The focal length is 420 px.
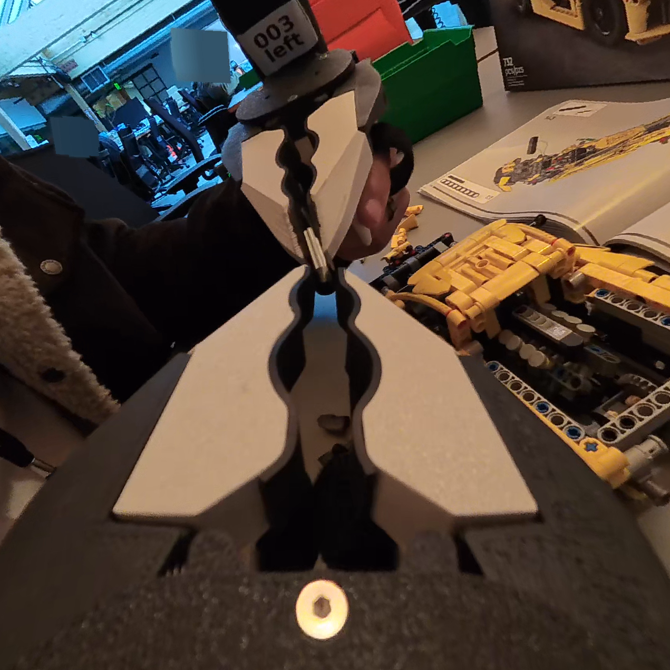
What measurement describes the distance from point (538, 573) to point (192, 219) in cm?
39.4

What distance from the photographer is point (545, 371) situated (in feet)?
0.667

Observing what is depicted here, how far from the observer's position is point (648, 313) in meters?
0.188

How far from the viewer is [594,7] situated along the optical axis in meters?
0.424

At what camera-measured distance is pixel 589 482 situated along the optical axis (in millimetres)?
70

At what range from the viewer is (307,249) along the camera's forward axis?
15.9 centimetres

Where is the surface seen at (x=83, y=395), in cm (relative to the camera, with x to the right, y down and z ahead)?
(-19.2, 4.4, 32.3)

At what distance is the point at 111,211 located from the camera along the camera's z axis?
126.9cm

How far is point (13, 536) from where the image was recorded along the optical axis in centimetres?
6.2

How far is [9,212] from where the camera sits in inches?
13.03

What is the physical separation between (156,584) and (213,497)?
0.050 ft

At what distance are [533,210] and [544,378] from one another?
17.1 cm

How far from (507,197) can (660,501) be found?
301 mm

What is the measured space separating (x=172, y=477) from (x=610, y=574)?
0.064 metres

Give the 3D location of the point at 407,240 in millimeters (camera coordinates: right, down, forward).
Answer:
(72, -97, 424)

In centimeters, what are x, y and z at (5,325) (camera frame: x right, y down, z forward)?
(-22.1, -0.8, 28.0)

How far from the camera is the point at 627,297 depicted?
0.645ft

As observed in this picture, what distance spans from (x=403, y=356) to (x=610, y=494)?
1.72 inches
